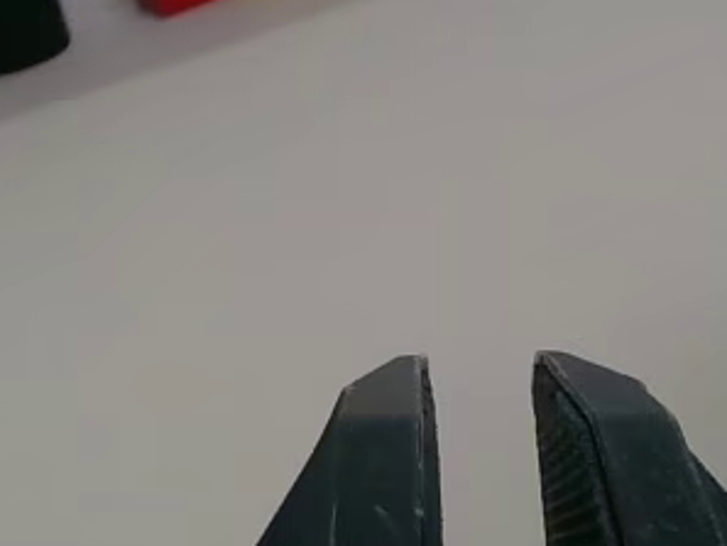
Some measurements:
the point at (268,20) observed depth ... 497 mm
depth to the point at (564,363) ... 92 mm
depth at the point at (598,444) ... 76 mm
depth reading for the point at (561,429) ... 85 mm
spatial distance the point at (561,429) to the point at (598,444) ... 9 mm
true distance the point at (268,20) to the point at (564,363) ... 433 mm
